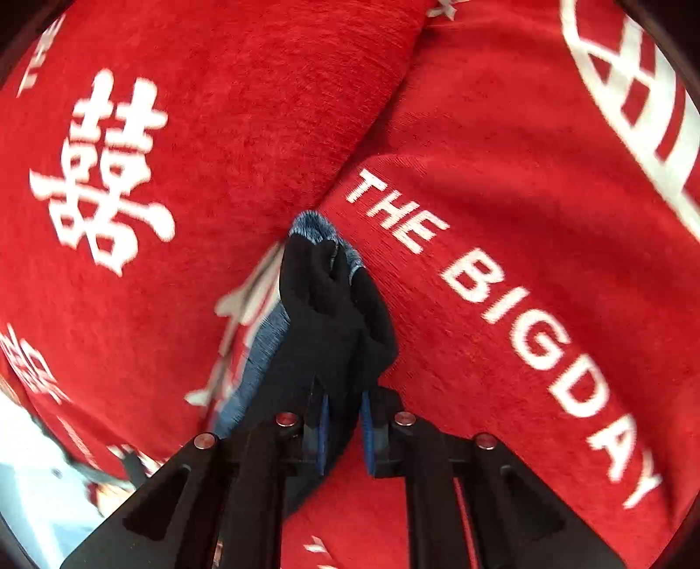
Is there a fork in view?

No, there isn't.

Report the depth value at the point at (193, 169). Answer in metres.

About 0.193 m.

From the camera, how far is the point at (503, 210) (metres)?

About 0.146 m.

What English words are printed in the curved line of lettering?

THE BIGDAY

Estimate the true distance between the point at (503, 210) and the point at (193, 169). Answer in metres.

About 0.248 m.

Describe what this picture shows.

A dark gripper is at a folded black and blue piece of fabric lying on red fabric with white lettering and designs.

